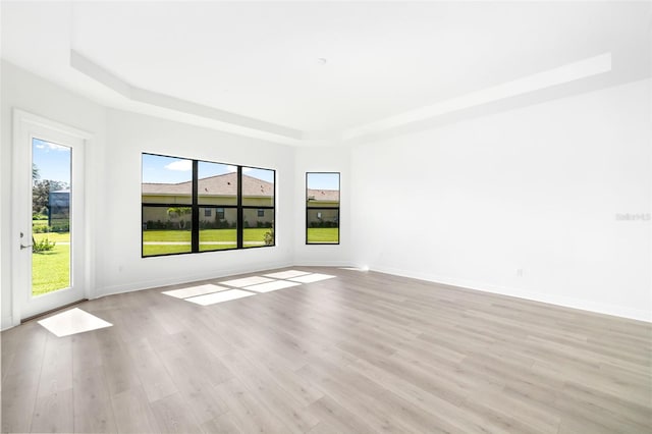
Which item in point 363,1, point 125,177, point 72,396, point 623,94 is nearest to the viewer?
point 72,396

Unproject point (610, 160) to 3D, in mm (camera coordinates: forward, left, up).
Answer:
(3789, -3716, 738)

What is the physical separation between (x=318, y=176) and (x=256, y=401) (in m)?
5.76

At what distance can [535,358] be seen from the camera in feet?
8.56

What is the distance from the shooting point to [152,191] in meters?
5.54

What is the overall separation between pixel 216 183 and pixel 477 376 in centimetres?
577

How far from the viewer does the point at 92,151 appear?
4273mm

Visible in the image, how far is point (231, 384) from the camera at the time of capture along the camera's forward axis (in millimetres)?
2168

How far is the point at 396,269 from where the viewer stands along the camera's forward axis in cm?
618

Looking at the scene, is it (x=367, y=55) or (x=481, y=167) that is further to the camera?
(x=481, y=167)

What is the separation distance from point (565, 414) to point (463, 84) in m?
3.85

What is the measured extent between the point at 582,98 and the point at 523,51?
4.86ft

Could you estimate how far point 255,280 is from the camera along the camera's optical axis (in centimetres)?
555

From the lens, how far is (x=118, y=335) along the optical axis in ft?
9.96

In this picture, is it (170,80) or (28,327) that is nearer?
(28,327)

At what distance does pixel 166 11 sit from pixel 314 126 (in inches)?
147

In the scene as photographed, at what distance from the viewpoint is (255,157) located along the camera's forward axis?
6383 millimetres

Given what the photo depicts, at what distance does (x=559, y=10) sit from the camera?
104 inches

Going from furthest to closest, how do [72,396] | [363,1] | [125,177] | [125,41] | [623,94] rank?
[125,177] > [623,94] > [125,41] > [363,1] > [72,396]

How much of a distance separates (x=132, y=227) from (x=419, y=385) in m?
4.81

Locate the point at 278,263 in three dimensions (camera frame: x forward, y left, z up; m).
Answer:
(6.85, 1.12, -1.09)

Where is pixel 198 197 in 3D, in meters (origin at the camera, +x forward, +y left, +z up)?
(5.50, 2.42, 0.38)

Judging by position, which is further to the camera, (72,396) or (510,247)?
(510,247)
